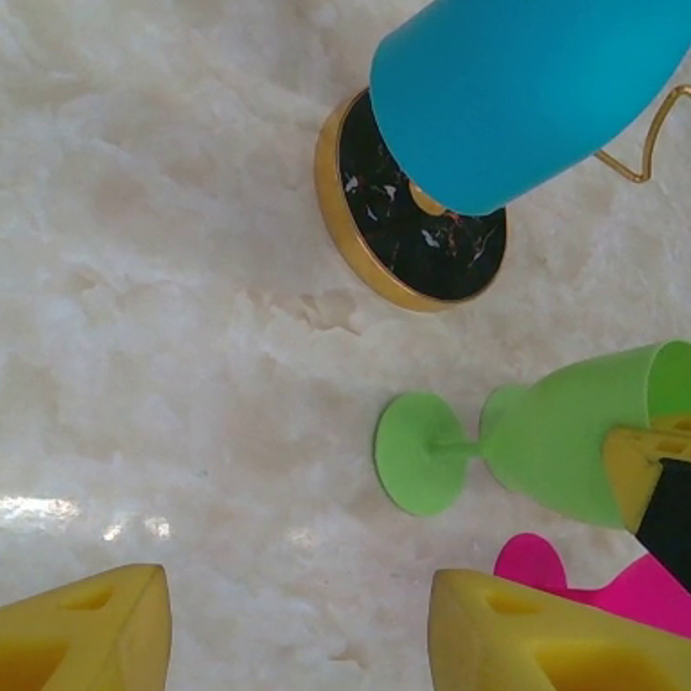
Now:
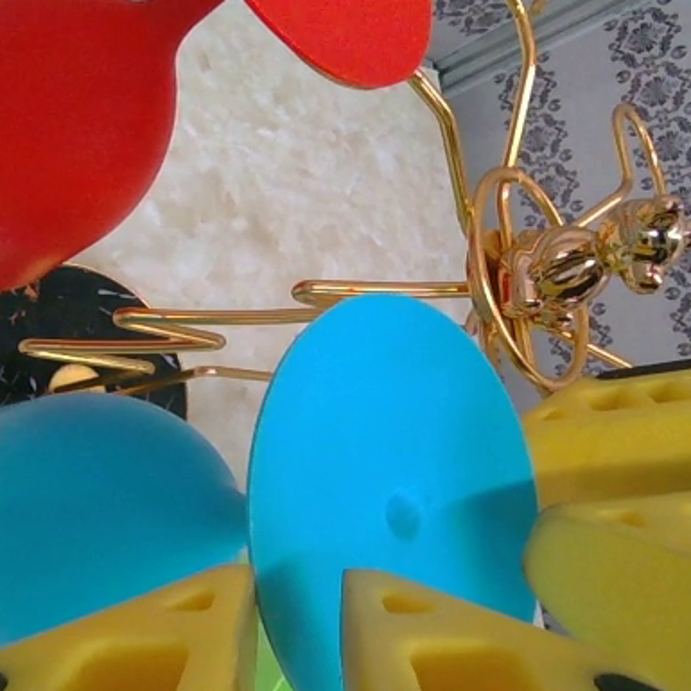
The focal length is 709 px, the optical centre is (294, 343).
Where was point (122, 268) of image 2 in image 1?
hidden
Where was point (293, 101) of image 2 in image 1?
hidden
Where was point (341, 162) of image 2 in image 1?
hidden
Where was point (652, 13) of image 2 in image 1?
out of view
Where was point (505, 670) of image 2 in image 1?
on the gripper
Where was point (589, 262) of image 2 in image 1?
out of view
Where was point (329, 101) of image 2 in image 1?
hidden
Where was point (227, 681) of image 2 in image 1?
on the gripper
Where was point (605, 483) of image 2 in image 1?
out of view
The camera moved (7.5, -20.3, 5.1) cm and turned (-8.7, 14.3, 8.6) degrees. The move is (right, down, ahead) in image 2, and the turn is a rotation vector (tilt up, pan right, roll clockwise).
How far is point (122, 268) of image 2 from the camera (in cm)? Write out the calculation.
Same point in image 1: hidden, so can't triangulate
Depth ≈ 45.6 cm
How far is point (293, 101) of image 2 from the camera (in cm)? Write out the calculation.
Same point in image 1: hidden, so can't triangulate
Depth ≈ 61.9 cm
